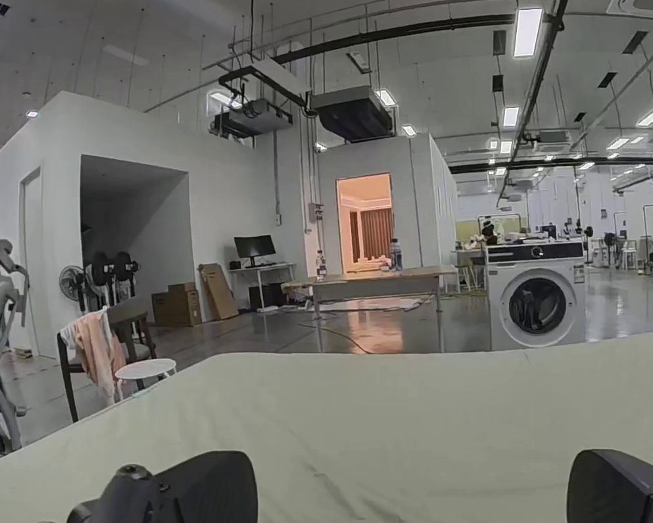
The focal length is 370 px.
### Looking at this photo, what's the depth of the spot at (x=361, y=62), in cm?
775.1 cm.

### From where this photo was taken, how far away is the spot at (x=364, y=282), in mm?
2087 mm.

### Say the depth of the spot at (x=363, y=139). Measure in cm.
731.3 cm.

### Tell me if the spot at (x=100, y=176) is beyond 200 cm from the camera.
Yes.

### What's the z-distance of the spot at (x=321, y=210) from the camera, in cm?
767.9 cm.

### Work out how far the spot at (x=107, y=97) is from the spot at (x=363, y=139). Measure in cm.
605.9 cm.

